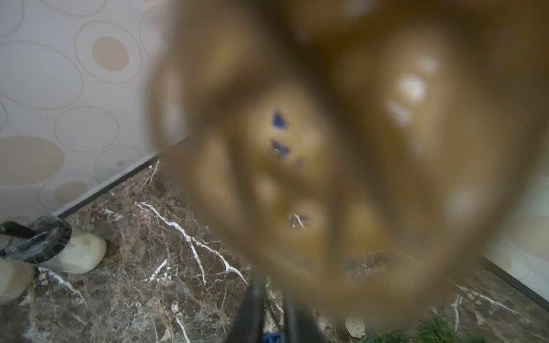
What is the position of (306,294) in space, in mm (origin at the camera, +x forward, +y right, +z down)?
(368, 62, 222)

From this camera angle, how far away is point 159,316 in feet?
1.067

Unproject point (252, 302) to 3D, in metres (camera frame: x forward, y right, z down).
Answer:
(0.073, -0.008, 0.047)

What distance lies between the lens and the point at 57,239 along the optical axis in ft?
0.939

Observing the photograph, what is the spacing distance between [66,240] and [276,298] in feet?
1.151

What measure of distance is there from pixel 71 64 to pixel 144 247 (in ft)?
1.100

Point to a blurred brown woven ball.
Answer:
(341,163)

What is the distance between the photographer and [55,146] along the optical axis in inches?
15.11

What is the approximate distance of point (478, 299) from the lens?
36.7cm

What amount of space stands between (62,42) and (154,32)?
0.494 ft

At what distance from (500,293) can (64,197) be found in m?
0.949

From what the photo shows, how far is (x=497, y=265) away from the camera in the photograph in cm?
41.8

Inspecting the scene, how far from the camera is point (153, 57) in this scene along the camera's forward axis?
0.425m

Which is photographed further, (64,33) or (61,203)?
(61,203)

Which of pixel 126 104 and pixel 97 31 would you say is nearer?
pixel 97 31

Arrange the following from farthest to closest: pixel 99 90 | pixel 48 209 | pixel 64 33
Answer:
1. pixel 48 209
2. pixel 99 90
3. pixel 64 33

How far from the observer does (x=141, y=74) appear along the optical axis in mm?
424

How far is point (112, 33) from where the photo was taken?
355 millimetres
